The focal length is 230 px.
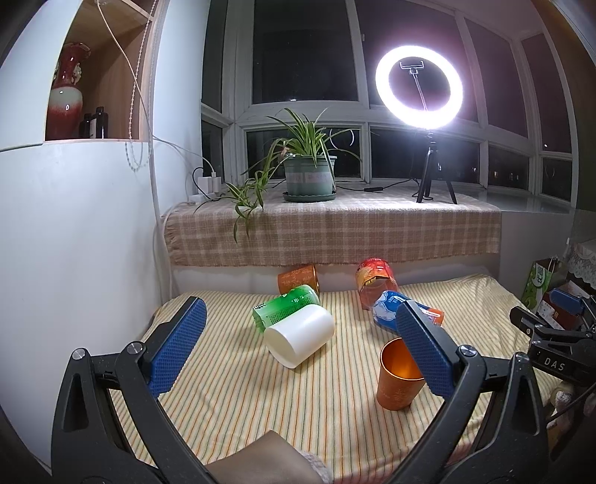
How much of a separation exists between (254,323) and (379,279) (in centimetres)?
25.3

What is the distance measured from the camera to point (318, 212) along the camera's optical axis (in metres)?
0.49

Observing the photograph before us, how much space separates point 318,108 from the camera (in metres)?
1.07

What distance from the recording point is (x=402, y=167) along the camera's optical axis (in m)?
1.18

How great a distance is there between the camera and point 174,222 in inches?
19.66

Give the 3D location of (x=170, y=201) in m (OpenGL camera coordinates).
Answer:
(-0.350, 0.093, -0.553)

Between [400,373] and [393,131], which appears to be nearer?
[400,373]

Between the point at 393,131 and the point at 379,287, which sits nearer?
the point at 379,287

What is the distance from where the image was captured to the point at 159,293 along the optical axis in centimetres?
49.8

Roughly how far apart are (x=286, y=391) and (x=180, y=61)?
0.86 metres

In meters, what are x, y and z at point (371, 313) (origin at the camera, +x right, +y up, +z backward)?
(0.144, -0.154, -0.423)

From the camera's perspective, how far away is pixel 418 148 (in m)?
1.15

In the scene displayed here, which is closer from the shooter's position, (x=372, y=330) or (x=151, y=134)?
(x=372, y=330)

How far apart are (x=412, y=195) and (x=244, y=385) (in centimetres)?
65.6

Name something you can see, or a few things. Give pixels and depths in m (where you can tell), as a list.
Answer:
- white cup (300, 341): 0.291 m
- checked cloth (335, 234): 0.497 m
- green cup (287, 311)
- copper cup (398, 376)
- potted spider plant (308, 174): 0.554 m

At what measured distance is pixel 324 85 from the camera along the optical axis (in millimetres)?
1050

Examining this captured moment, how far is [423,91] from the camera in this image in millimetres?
472

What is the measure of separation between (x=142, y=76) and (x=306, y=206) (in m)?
0.53
